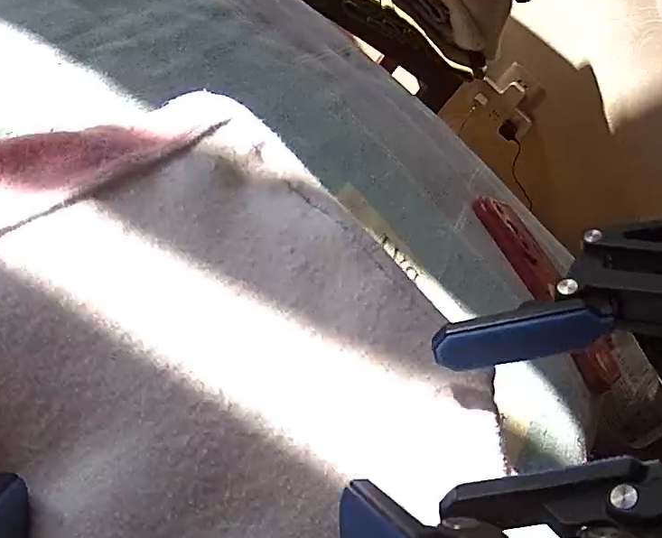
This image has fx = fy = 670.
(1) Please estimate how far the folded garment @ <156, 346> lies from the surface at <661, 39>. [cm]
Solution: 135.1
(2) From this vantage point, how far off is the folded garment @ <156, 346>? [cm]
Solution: 19.0
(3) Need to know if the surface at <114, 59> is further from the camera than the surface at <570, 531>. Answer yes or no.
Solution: Yes.
